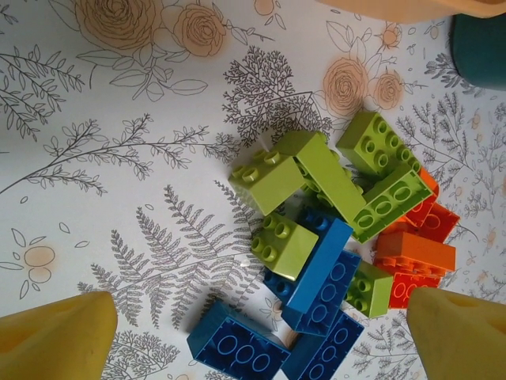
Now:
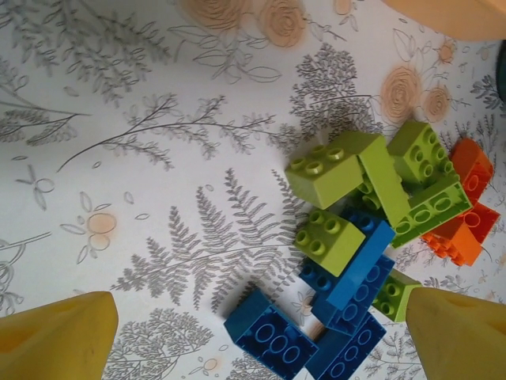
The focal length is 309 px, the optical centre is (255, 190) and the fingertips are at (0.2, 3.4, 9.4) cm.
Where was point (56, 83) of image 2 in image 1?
out of view
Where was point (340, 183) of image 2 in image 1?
[280, 186]
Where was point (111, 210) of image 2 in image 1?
[47, 242]
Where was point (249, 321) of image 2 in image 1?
[209, 335]
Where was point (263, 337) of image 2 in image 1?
[226, 349]
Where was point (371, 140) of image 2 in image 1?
[307, 139]
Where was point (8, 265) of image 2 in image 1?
out of view
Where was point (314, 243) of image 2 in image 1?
[266, 249]
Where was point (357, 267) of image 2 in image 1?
[316, 267]
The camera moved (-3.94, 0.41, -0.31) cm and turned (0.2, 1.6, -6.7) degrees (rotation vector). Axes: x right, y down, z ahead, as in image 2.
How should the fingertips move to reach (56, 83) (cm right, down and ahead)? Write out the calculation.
In image 1: out of view, so can't triangulate
Depth ~ 13.2 cm
Right of the camera = (x - centre x) * depth / focal length = (56 - 255) * 13.2 / 309 = -8.5 cm
Down from the camera = (y - centre y) * depth / focal length = (83 - 190) * 13.2 / 309 = -4.6 cm
From the fingertips = (right, down, depth) - fingertips = (-8.5, -4.6, 13.2) - (0.2, 3.4, 9.4) = (-8.7, -8.0, 3.8) cm
Would closing now pinch that exact spot? no
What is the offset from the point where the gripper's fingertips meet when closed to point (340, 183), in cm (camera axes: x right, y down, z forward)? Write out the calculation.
In image 1: (280, 186)
Lens distortion: small
Corrected for the turn = (280, 186) rotated by (-0.2, -1.6, 6.7) degrees = (272, 190)
Disparity in x = 272 - 340 = -68 px
Pixels from centre = 272 - 255 = 17 px
Depth = (focal length * move right - pixels from centre * move ahead) / disparity = (309 * (-3.94) - 17 * (-0.31)) / (-68) = (-1217.46 - (-5.27)) / (-68) = -1212.19 / (-68) = 17.8 cm
Right of the camera = (x - centre x) * depth / focal length = (340 - 255) * 17.8 / 309 = 4.9 cm
Down from the camera = (y - centre y) * depth / focal length = (183 - 190) * 17.8 / 309 = -0.4 cm
From the fingertips = (right, down, depth) - fingertips = (4.9, -0.4, 17.8) - (0.2, 3.4, 9.4) = (4.7, -3.8, 8.4) cm
Would closing now pinch that exact spot? no
